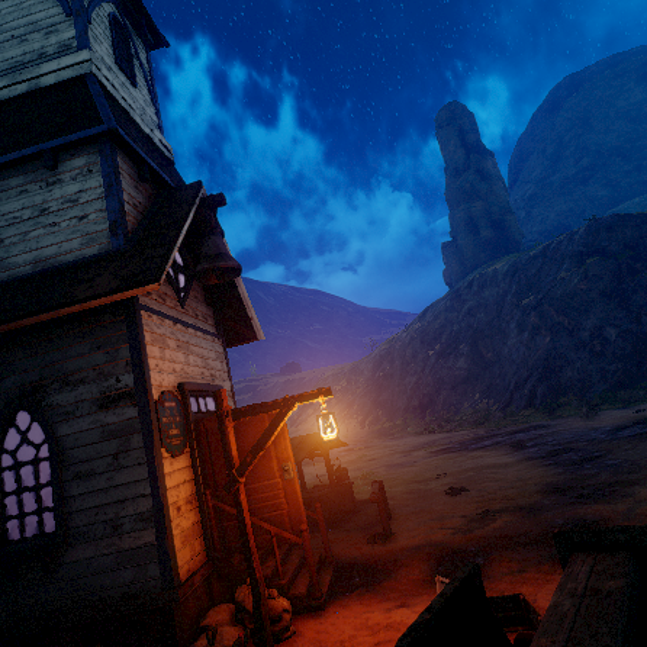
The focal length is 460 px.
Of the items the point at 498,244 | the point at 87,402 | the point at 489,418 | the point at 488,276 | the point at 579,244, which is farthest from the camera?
the point at 498,244

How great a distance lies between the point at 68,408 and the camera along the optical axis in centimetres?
686

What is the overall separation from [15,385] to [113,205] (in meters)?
3.14

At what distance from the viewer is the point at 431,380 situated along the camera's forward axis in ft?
143

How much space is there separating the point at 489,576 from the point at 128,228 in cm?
766

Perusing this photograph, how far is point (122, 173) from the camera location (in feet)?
25.8

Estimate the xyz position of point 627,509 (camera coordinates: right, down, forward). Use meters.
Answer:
(5.25, 3.21, 8.26)

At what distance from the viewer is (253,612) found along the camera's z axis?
6055mm

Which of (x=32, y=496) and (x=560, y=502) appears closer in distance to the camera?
(x=560, y=502)

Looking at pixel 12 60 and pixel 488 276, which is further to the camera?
pixel 488 276

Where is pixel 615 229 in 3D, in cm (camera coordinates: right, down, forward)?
(2217, -715, 3537)

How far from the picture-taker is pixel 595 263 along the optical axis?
33.5 meters

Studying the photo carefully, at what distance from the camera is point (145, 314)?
24.0ft

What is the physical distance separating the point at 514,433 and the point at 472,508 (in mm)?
12118

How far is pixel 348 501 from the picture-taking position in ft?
43.2

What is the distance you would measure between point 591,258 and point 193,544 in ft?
119

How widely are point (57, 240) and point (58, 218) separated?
38 cm

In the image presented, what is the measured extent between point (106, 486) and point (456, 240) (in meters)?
65.3

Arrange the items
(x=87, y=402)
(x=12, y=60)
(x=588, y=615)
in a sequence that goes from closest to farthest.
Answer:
(x=588, y=615) → (x=87, y=402) → (x=12, y=60)

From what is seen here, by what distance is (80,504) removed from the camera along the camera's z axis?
6591mm

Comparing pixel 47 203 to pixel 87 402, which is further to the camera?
pixel 47 203

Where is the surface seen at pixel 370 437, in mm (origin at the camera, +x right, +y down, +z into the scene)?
(4050, 9810, 40734)

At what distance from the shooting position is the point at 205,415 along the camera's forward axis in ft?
28.0
